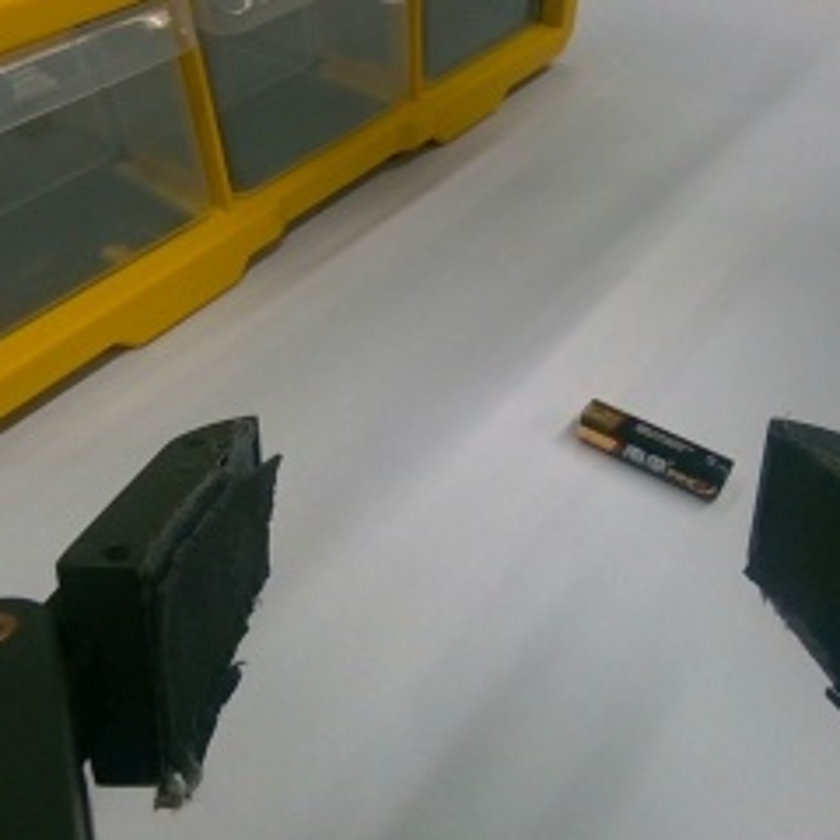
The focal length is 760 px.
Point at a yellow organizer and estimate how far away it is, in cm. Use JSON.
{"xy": [8, 173], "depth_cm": 22.5}
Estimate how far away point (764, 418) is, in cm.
26.7
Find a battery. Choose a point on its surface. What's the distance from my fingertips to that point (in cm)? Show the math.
Where the fingertips would meet: at (509, 470), depth ≈ 11.4 cm
Battery: at (617, 432), depth ≈ 24.7 cm
Ahead = object depth − fingertip depth = 24.7 − 11.4 = 13.3 cm
Right of the fingertips ≈ 4.6 cm
Down from the fingertips ≈ -0.4 cm
Total distance = √(ahead² + right² + down²) = √(13.3² + 4.6² + (-0.4)²) = 14.1 cm
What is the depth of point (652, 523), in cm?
23.8
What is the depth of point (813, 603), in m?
0.089
